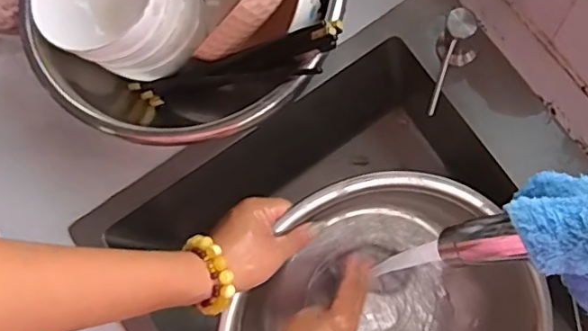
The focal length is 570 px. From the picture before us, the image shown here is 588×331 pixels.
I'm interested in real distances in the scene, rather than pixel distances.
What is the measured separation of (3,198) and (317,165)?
344 millimetres

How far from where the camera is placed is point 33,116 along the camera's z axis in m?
0.635

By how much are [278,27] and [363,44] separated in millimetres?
126

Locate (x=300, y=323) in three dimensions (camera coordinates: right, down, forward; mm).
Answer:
(10, 158, 588)

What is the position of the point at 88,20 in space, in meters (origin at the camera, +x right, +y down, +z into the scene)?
(-0.175, -0.129, 0.552)

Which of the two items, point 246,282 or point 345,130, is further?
point 345,130

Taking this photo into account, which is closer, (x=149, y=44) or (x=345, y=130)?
(x=149, y=44)

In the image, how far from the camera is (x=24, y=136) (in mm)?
648

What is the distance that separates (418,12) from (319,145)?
0.207m

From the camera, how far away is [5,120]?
65.1 cm

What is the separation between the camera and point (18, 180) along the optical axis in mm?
668

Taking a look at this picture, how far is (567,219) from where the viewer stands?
0.222 metres

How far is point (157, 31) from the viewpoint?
528 mm

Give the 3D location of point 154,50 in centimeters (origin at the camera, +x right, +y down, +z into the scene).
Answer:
(-11.7, -10.1, 53.7)

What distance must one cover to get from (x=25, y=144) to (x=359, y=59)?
1.157ft

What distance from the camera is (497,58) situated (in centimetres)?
69.0

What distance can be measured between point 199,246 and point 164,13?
20.2cm

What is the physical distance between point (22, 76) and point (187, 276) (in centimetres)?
28.1

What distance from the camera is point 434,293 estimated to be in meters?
0.686

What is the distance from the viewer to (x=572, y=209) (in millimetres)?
224
